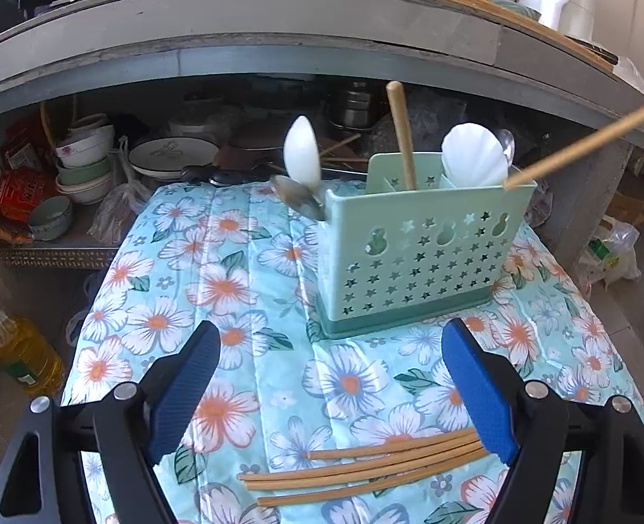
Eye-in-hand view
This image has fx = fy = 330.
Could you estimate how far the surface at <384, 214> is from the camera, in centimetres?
Somewhere near 21.1 centimetres.

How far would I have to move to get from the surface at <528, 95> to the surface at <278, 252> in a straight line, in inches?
Roughly 16.5 inches.

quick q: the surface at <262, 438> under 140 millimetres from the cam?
no

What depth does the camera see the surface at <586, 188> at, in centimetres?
I'd estimate 52.0 centimetres.

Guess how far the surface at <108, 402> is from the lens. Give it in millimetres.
Depth: 66 millimetres.

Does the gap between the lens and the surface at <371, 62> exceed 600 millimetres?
no

